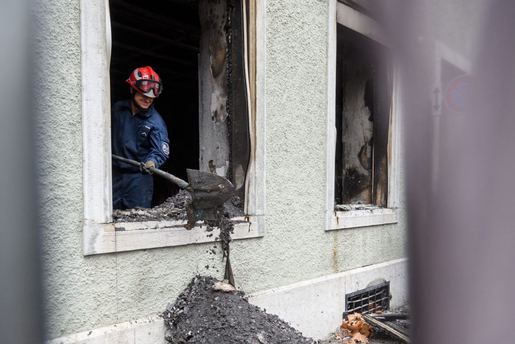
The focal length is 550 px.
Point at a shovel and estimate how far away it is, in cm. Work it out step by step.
Pixel: (196, 186)
Edge pixels: (112, 156), (229, 198)
Size in the image = sqrt((229 - 112)^2 + (198 - 156)^2) = 124 px
Real size: about 84.8 cm
Depth = focal length * real size / size in the image = 550 * 84.8 / 124 = 376.1 cm
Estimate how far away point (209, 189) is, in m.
3.744
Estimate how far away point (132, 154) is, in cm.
423.8
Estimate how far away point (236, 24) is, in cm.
422.5
